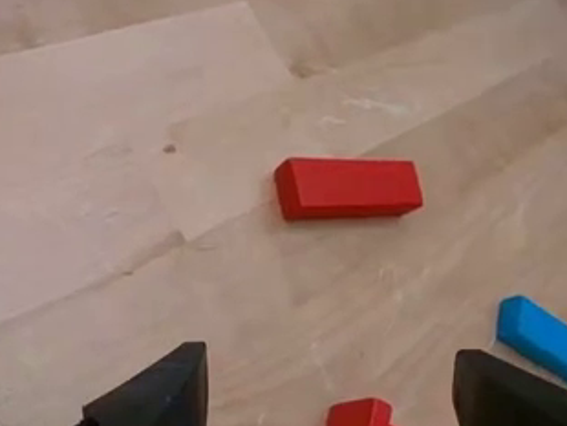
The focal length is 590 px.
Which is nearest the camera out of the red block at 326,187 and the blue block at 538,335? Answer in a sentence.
Of the two, the red block at 326,187 and the blue block at 538,335, the one nearest the camera is the red block.

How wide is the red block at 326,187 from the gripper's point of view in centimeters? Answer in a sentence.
A gripper closing on the red block at 326,187 needs an opening of about 3 centimetres.

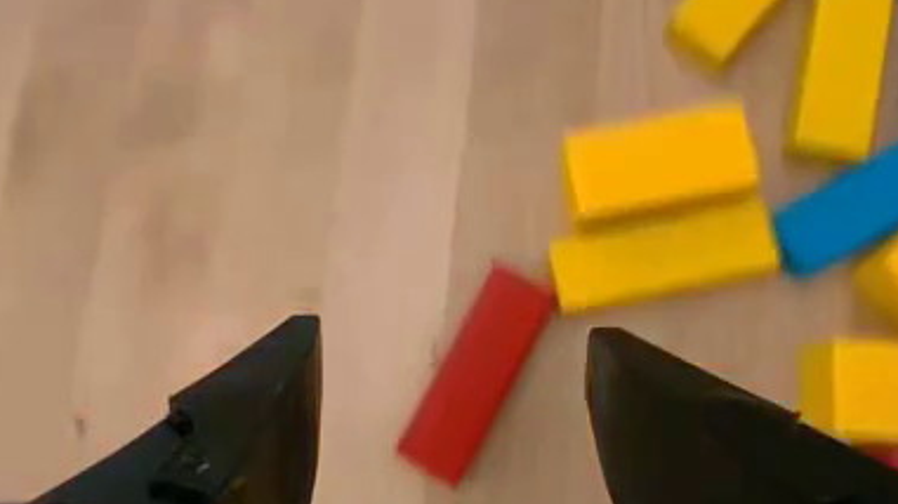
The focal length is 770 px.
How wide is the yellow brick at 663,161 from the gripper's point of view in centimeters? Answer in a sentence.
A gripper closing on the yellow brick at 663,161 needs an opening of about 3 centimetres.

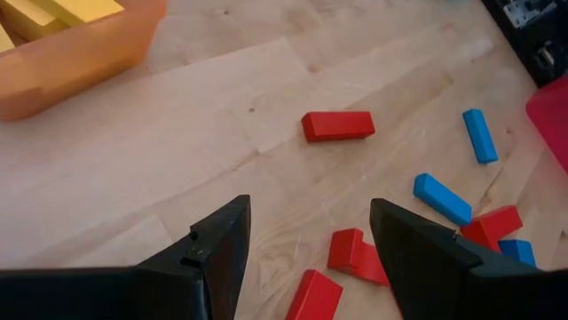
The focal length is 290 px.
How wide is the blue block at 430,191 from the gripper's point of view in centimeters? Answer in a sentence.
A gripper closing on the blue block at 430,191 needs an opening of about 3 centimetres.

